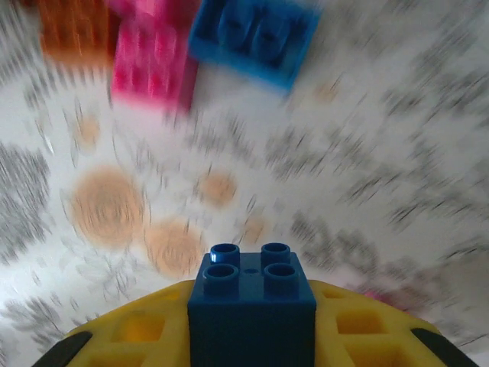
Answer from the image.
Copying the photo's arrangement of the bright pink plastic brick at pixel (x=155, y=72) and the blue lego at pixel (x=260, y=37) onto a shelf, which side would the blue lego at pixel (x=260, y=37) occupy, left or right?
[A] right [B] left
A
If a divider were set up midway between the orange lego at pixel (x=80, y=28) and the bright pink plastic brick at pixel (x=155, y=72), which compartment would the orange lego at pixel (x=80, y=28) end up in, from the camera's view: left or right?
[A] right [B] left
B
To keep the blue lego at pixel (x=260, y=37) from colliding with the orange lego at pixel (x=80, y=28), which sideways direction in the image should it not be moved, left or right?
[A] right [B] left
B
